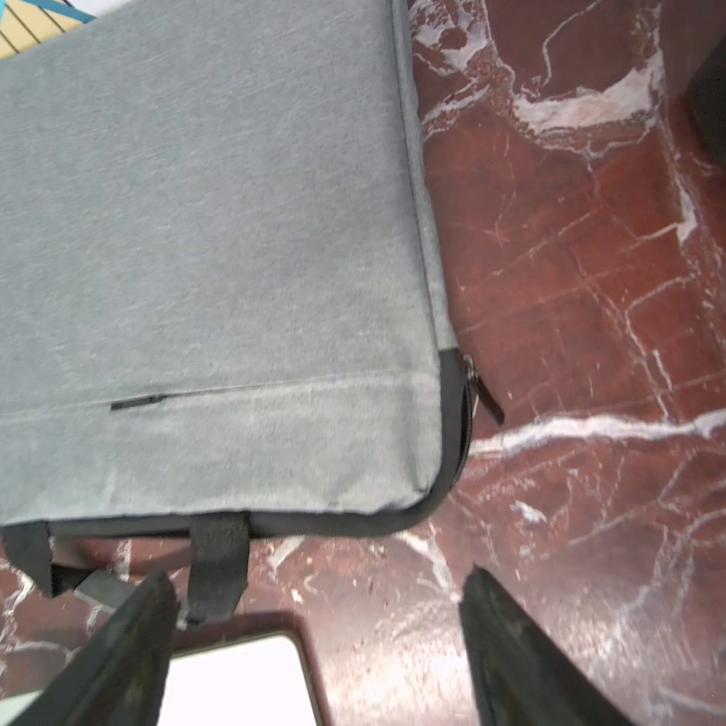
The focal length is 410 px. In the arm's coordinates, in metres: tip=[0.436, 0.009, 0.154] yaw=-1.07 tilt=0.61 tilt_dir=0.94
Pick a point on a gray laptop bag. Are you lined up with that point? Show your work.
Gray laptop bag: pixel (178, 354)
Going straight down, the gripper lands at: (383, 489)
Error right in the image ≈ -0.119 m
Error up in the image ≈ 0.064 m
Image right, in the arm's axes = (cos(yaw), sin(yaw)) = (cos(-1.07), sin(-1.07)) = (0.480, -0.877)
Image up, in the arm's axes = (-sin(yaw), cos(yaw)) = (0.877, 0.480)
Move = error right × image right + error up × image up = -0.119 × (0.480, -0.877) + 0.064 × (0.877, 0.480) = (-0.001, 0.135) m
New position = tip + move = (0.436, 0.009) + (-0.001, 0.135) = (0.435, 0.144) m
Length of the move = √((-0.001)² + 0.135²) = 0.135 m
Lined up (within 0.02 m)? 0.135 ≥ 0.02, so no
